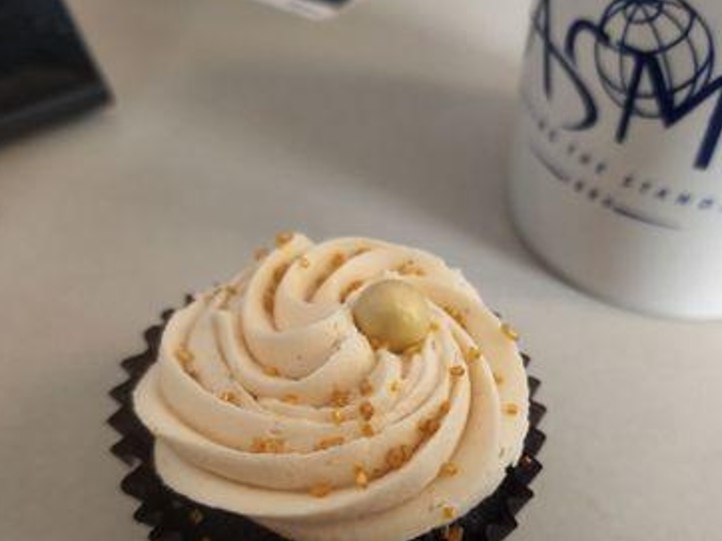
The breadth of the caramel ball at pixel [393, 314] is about 12 millimeters.
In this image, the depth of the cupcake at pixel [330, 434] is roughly 190 millimeters.
